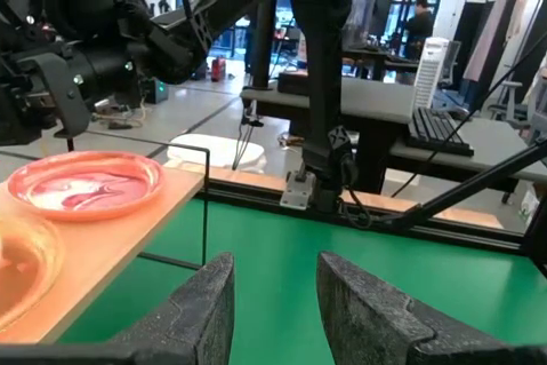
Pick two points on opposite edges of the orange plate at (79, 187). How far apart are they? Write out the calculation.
True size ≈ 14.7 cm
Edges: (10, 191), (162, 181)
Size in pixels = √((162 - 10)² + (191 - 181)²) = 152 px
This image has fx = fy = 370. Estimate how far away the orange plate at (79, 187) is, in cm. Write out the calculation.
Depth = focal length · true size / size in pixels = 370 · 14.7 / 152 = 35.8 cm
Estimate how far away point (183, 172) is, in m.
0.469
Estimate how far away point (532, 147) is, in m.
0.569
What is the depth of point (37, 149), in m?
2.907
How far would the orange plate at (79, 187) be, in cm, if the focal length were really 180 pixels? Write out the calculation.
Depth = focal length · true size / size in pixels = 180 · 14.7 / 152 = 17.4 cm
